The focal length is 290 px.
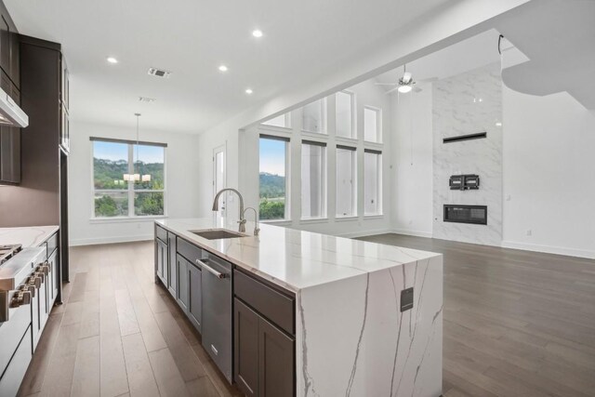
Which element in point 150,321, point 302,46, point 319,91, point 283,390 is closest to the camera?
point 283,390

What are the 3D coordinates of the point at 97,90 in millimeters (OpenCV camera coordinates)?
(-3299, -1776, 4855)

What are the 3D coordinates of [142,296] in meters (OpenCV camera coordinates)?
(-1.84, 1.16, 3.51)

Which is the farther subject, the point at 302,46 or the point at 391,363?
the point at 302,46

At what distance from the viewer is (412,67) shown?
780cm

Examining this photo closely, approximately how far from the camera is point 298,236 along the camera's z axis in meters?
2.49

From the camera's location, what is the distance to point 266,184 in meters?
6.83

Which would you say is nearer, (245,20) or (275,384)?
(275,384)

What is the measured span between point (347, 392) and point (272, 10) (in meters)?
3.07

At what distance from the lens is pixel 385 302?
1.45 meters

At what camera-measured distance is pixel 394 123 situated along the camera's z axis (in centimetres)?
915

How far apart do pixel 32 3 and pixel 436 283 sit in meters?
3.99

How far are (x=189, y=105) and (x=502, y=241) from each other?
23.9 ft

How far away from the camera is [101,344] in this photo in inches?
94.5

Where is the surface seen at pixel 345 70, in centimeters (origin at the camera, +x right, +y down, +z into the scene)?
(61, -165, 379)

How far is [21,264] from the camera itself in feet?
4.42

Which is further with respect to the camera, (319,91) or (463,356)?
(319,91)

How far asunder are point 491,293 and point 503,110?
4877 mm

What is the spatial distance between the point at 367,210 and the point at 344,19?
251 inches

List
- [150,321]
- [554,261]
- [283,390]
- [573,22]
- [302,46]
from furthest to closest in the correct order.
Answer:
[554,261] → [302,46] → [150,321] → [573,22] → [283,390]

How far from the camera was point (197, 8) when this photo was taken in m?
2.76

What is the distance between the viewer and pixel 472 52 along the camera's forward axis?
6.63 m

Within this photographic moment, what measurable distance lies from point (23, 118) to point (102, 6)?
5.27 ft
